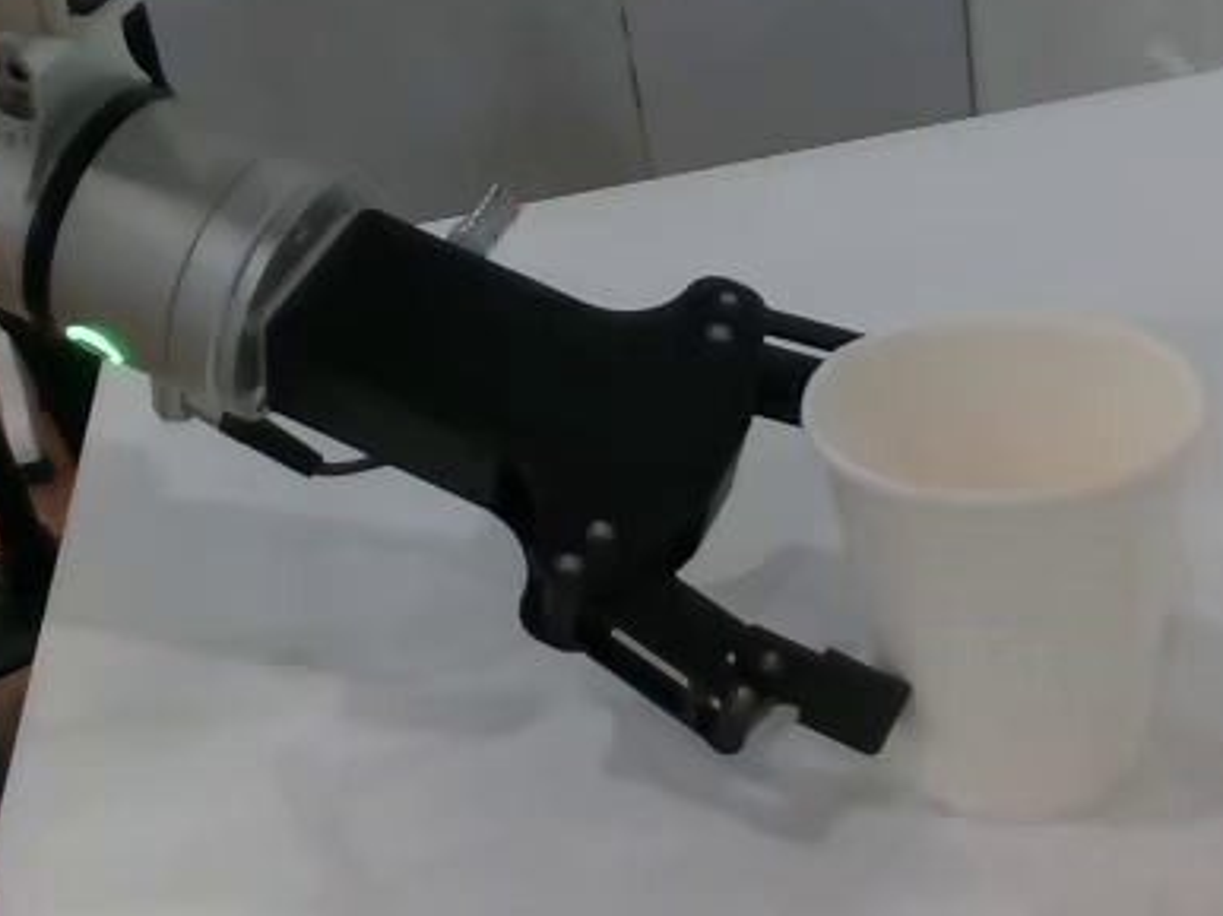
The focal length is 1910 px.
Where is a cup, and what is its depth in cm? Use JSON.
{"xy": [1015, 556], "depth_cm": 34.4}
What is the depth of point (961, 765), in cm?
38.2
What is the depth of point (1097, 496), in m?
0.34
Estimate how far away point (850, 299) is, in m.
0.60
